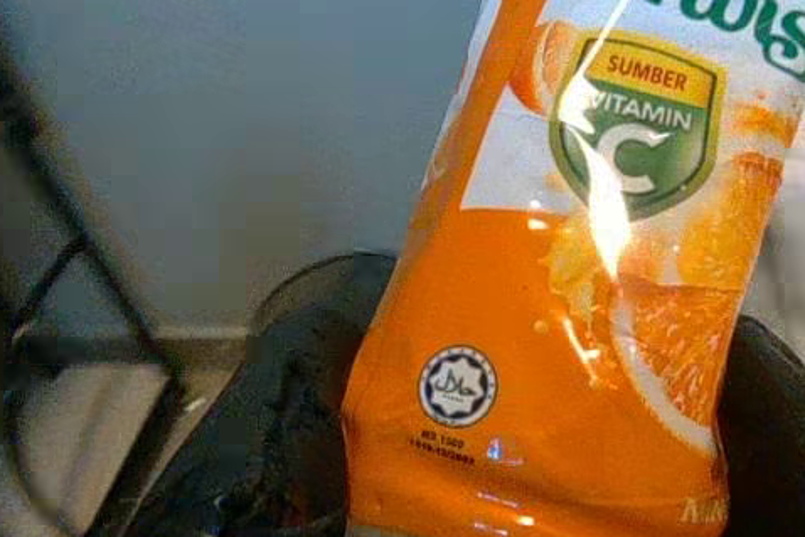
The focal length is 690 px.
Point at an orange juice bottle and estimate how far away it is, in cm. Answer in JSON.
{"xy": [531, 409], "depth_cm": 6.9}
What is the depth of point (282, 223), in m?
0.901
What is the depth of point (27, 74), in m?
0.853
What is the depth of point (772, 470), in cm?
6.8
